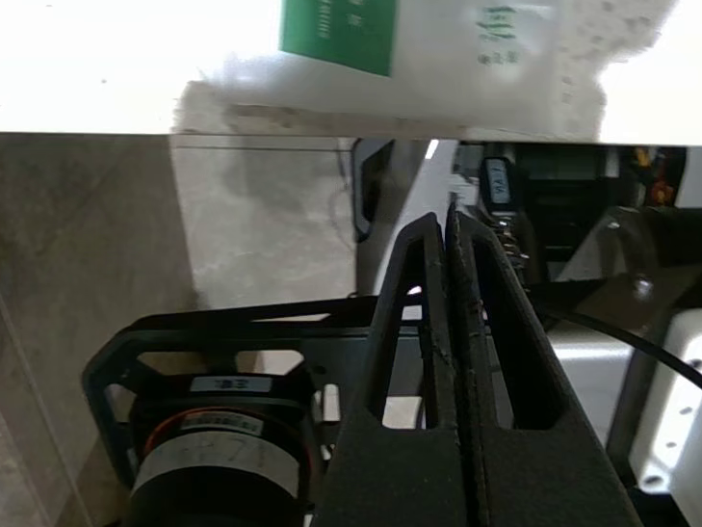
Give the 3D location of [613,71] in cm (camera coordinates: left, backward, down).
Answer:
(-7.2, -16.7, -5.3)

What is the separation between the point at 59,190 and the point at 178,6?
0.660m

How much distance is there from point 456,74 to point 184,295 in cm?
118.2

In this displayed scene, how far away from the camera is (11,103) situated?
0.181m

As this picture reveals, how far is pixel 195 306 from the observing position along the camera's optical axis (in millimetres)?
1378

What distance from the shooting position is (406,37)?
16.5cm

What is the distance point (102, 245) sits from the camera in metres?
0.878

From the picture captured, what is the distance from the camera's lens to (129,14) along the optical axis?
0.545 ft

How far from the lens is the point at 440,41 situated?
0.542 feet

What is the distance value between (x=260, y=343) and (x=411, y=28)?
19.6 centimetres

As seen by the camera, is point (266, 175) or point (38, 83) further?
point (266, 175)

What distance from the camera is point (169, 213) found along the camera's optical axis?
3.924 feet

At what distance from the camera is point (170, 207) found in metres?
1.196

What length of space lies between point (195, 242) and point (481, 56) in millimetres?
1196

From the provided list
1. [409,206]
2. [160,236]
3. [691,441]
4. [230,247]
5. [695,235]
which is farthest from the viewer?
[230,247]

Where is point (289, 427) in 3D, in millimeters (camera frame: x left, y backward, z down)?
(31, -323, 84)

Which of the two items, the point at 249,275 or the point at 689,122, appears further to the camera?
the point at 249,275

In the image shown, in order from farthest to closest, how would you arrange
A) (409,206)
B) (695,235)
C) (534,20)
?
(409,206)
(695,235)
(534,20)

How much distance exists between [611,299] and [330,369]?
15.5 cm

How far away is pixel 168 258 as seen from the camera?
1.184 metres

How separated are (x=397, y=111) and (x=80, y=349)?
0.731 metres

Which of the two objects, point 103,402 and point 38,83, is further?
point 103,402

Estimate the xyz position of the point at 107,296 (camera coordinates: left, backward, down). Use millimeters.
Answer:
(336, -891, 46)
